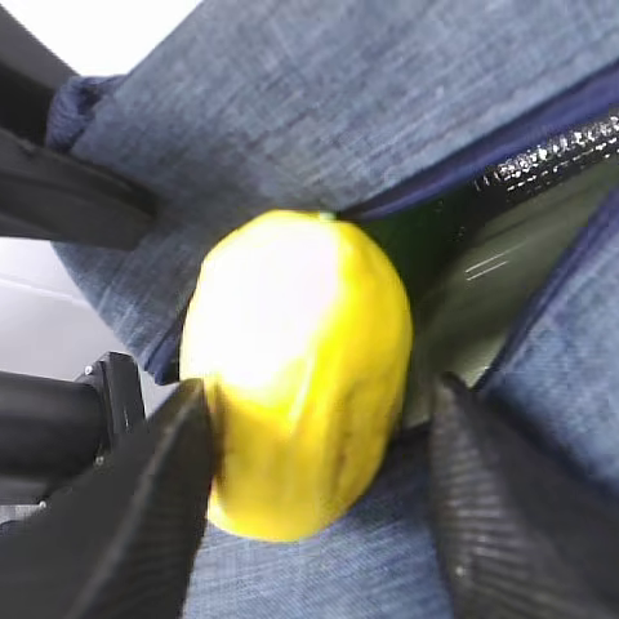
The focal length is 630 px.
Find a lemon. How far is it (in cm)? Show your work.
Pixel: (298, 332)
Edge pixels: (264, 540), (317, 214)
Size in pixels = √((317 − 264)² + (540 − 214)²) = 330 px
Actual size ≈ 6.0 cm
Depth = focal length × actual size / size in pixels = 630 × 6.0 / 330 = 11.5 cm
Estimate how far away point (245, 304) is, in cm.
11.0
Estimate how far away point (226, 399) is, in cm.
11.2
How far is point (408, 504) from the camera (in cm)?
11.8
